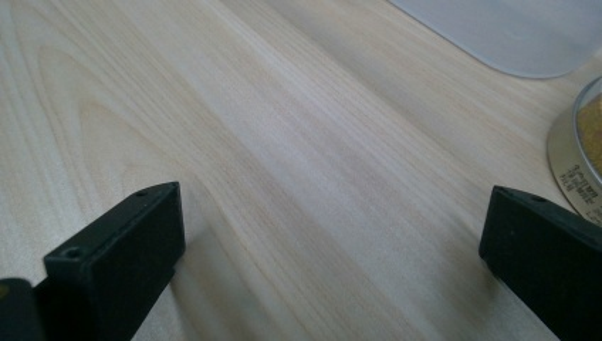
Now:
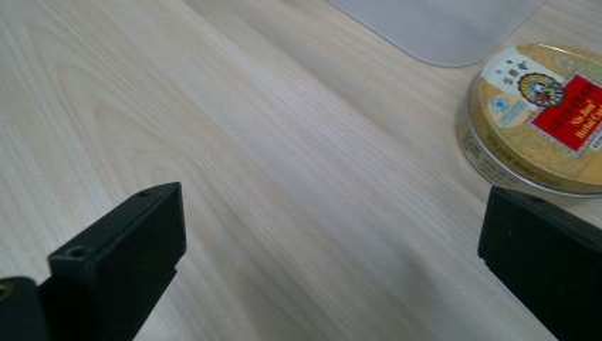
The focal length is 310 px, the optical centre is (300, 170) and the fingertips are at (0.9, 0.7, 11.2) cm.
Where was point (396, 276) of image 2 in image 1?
out of view
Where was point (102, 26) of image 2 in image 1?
[100, 6]
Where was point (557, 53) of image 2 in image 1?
out of view
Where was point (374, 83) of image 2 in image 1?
[436, 93]
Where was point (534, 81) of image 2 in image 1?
out of view
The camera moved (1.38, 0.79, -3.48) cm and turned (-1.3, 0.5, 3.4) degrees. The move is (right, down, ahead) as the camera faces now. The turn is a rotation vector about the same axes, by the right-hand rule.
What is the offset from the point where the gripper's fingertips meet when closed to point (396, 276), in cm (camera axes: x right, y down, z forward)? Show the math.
Same point in image 1: out of view, so can't triangulate
Estimated depth ≈ 11.8 cm
Right of the camera = (x - centre x) · depth / focal length = (396 - 300) · 11.8 / 310 = 3.7 cm
Down from the camera = (y - centre y) · depth / focal length = (276 - 170) · 11.8 / 310 = 4.0 cm
Offset = (right, down, depth) - fingertips = (3.7, 4.0, 11.8) - (0.9, 0.7, 11.2) = (2.8, 3.3, 0.6) cm
Between the fingers? no
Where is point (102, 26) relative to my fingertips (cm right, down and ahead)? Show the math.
Same point in image 1: (100, 6)
Lens distortion: small
Corrected for the turn = (100, 6) rotated by (1.3, -0.5, -3.4) degrees = (84, 8)
Disparity in x = 84 - 102 = -18 px
Pixels from centre = 84 - 300 = -216 px
Depth = (focal length · move right - pixels from centre · move ahead) / disparity = (310 · 1.38 - (-216) · (-3.48)) / (-18) = (427.8 - 751.68) / (-18) = -323.88 / (-18) = 18.0 cm
Right of the camera ≈ -11.6 cm
Down from the camera ≈ -8.5 cm
Offset = (right, down, depth) - fingertips = (-11.6, -8.5, 18.0) - (0.9, 0.7, 11.2) = (-12.5, -9.2, 6.8) cm
Between the fingers? no
